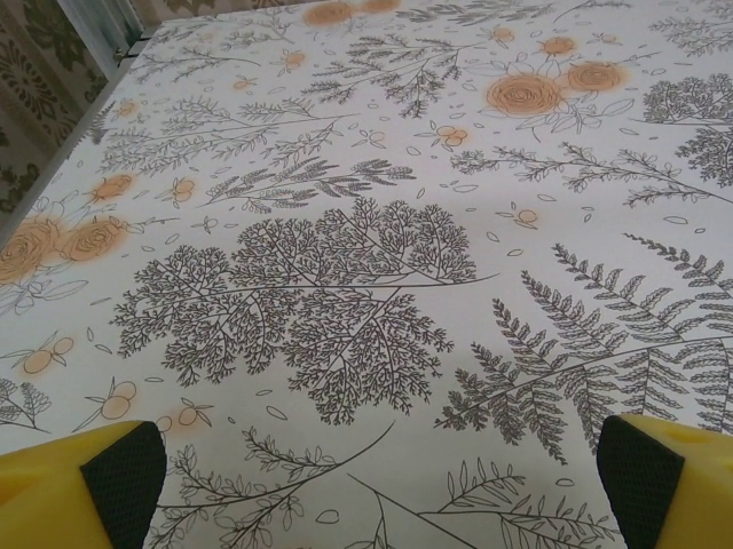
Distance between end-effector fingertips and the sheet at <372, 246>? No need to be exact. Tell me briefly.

roughly 114 millimeters

